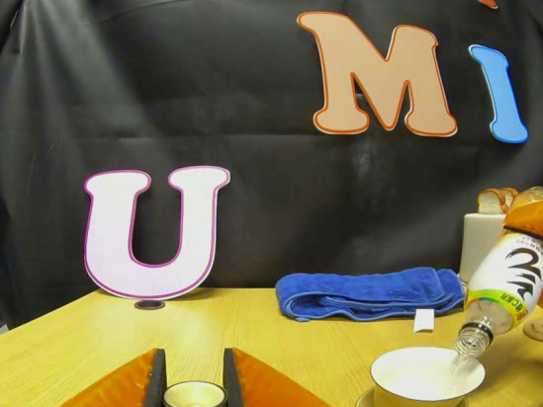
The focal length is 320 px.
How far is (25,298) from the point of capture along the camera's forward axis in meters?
0.571

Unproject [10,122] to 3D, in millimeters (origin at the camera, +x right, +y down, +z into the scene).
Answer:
(-641, -245, 575)

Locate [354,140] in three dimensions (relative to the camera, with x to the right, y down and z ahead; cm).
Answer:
(16.7, -13.7, 59.8)

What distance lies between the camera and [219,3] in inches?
22.36

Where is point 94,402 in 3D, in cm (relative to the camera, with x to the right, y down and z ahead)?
(-5.5, 7.8, 7.4)

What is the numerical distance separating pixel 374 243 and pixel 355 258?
5.3cm

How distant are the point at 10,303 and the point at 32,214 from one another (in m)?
0.285

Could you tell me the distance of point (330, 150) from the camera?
0.596 m

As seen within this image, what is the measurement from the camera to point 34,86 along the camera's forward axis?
599mm

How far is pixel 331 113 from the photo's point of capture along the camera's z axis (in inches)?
22.78

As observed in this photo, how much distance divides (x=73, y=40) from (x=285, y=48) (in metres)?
0.543

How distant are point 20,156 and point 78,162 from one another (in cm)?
18.0

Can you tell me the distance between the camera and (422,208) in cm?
63.7

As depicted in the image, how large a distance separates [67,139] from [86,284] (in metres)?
0.395

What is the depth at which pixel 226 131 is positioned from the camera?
22.67 inches

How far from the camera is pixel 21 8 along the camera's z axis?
0.560 m

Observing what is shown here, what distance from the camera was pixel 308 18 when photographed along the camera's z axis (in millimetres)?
560

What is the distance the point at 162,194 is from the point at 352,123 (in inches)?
15.90
